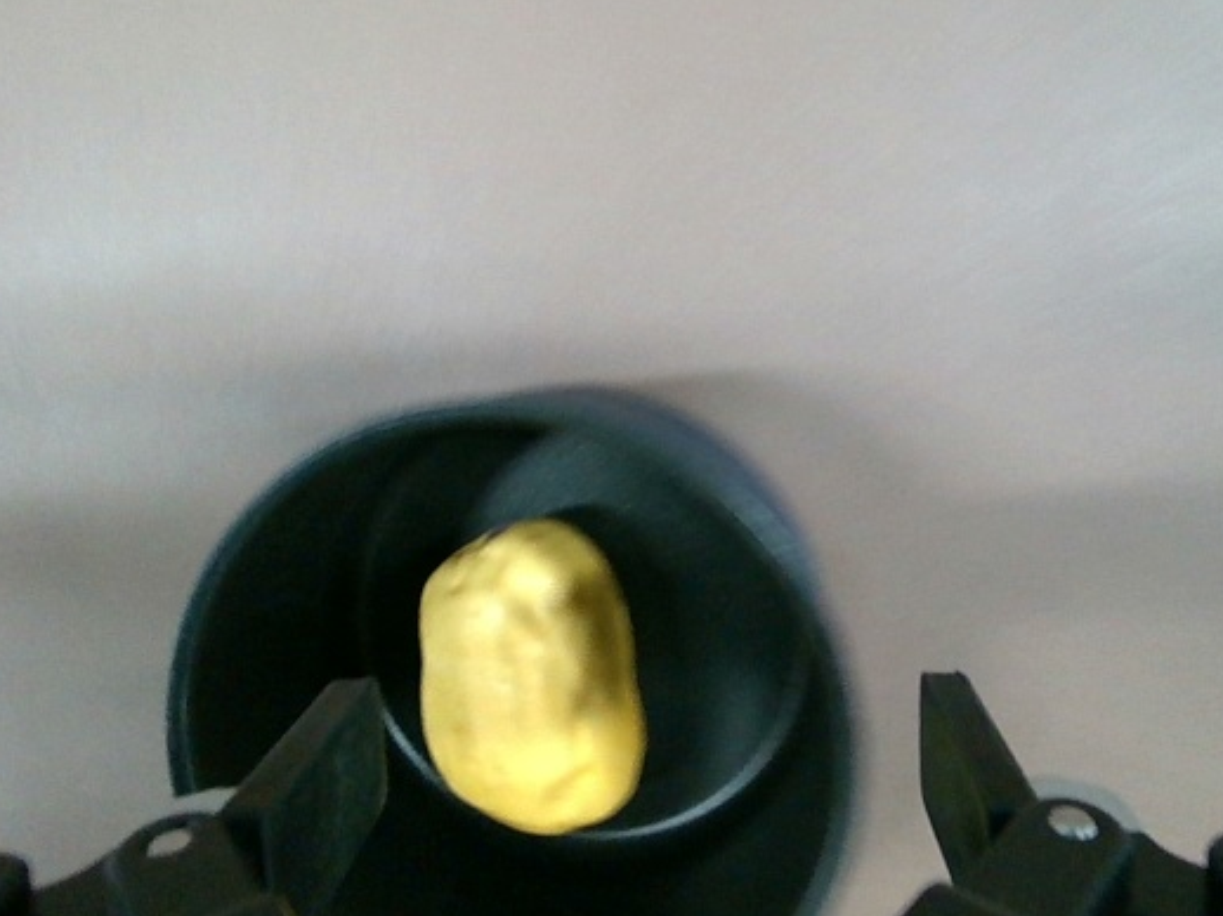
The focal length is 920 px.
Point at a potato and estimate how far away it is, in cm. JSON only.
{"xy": [527, 671], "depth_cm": 23.1}
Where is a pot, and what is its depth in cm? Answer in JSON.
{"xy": [730, 730], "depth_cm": 28.0}
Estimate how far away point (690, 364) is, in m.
0.284
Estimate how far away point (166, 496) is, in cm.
30.0
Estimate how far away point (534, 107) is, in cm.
28.3
